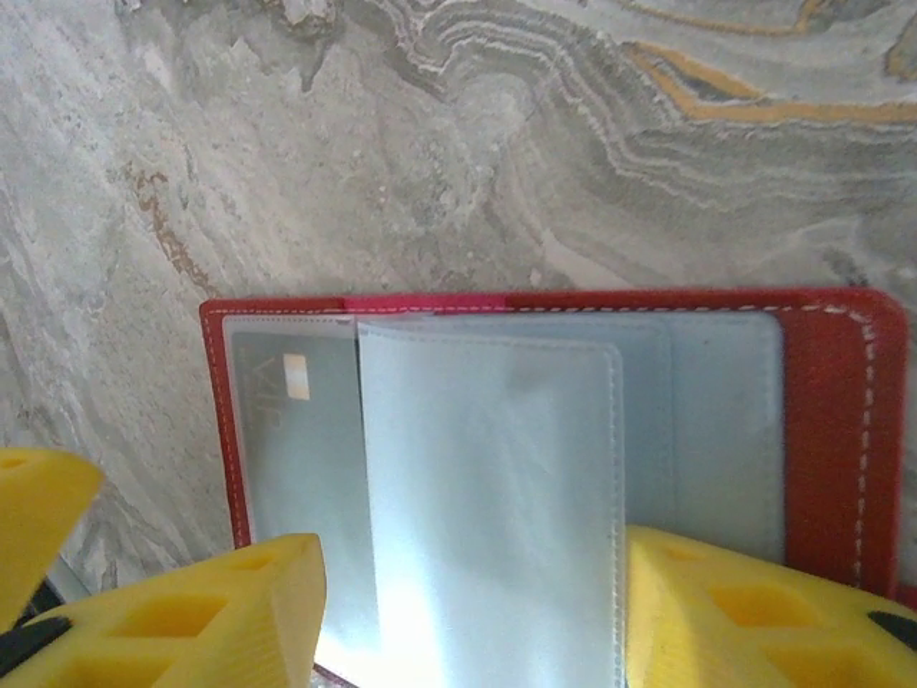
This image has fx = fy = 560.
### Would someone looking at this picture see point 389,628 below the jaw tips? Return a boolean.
True

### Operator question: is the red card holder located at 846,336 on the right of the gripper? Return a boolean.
True

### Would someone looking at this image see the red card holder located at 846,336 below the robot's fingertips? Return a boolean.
False

